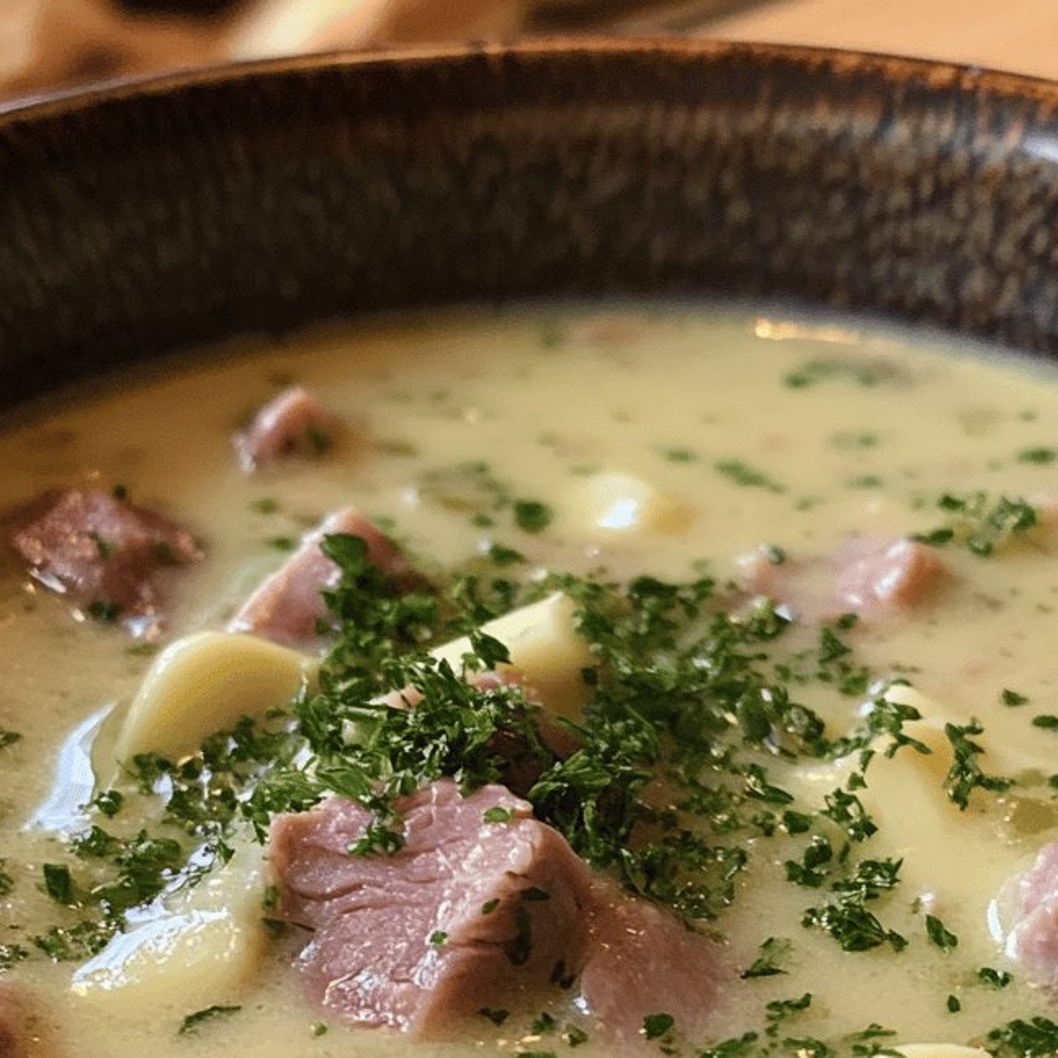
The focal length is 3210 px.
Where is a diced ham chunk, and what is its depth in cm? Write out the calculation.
Location: (429, 905)
Edges: (278, 905), (584, 908)
Size in pixels = √((584 - 278)² + (908 - 905)²) = 306 px
Actual size ≈ 2.6 cm
Depth = focal length × actual size / size in pixels = 3210 × 2.6 / 306 = 27.3 cm
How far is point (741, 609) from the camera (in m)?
0.332
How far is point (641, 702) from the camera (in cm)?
30.3
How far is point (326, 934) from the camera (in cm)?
27.4
